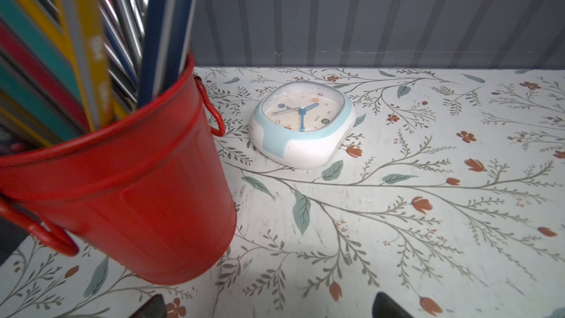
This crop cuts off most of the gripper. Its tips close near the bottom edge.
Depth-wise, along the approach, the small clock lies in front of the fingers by 0.137 m.
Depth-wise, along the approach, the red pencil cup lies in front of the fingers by 0.013 m.
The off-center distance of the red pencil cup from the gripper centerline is 0.053 m to the left.
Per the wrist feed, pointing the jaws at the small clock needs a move up.
